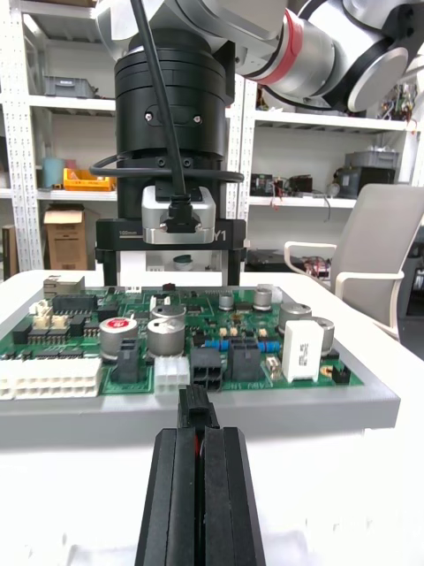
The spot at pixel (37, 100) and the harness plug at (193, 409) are 251.7 cm apart.
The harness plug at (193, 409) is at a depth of 11.5 cm.
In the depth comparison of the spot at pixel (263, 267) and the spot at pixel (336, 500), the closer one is the spot at pixel (336, 500).
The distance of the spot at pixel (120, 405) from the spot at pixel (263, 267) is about 245.2 cm.
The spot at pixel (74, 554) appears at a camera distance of 14.3 cm.
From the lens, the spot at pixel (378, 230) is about 136.0 cm away.
